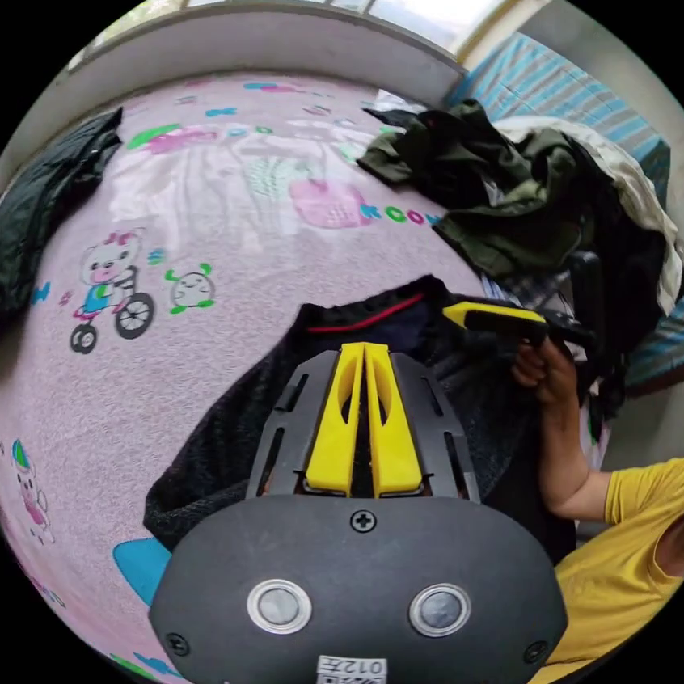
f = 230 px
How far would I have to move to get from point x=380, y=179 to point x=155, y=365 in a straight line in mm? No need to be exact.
426 millimeters.

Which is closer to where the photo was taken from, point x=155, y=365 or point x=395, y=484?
Point x=395, y=484.

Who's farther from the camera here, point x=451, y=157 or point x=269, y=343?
Point x=451, y=157.

